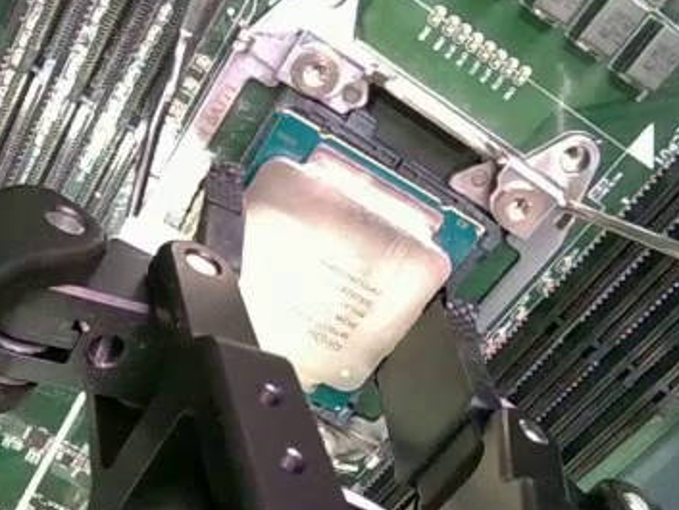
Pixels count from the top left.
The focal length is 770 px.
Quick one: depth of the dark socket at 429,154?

15.2 cm.

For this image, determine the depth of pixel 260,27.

14.2 cm.

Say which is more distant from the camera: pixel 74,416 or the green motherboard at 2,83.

Pixel 74,416.

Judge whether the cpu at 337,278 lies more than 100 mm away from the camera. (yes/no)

Yes.

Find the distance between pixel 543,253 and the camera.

16.0 cm.

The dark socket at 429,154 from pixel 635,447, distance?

8.7 cm.

